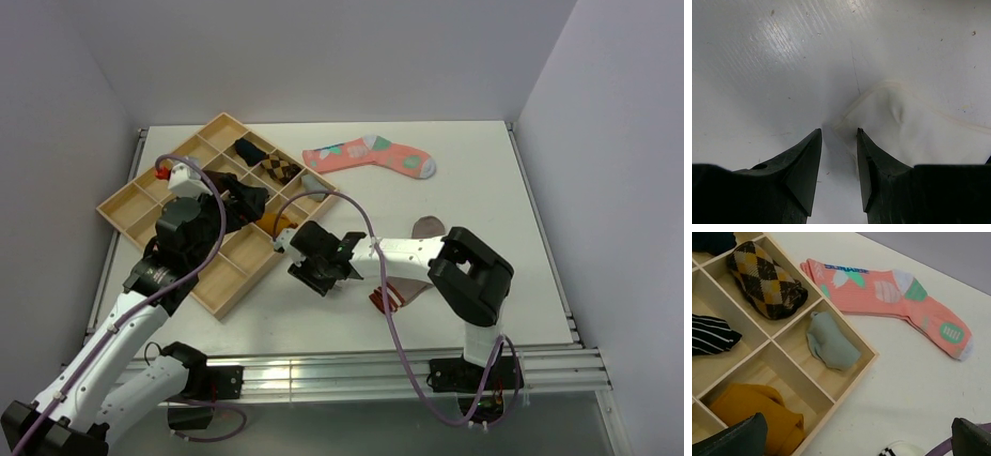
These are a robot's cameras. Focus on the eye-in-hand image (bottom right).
Operator: How far does the hand have to reach forward to get level with the tray located at (847,326)?
Robot: Roughly 27.0 cm.
Operator: How far to the side of the end effector does the tray located at (847,326) lie?
Robot: 3.0 cm left.
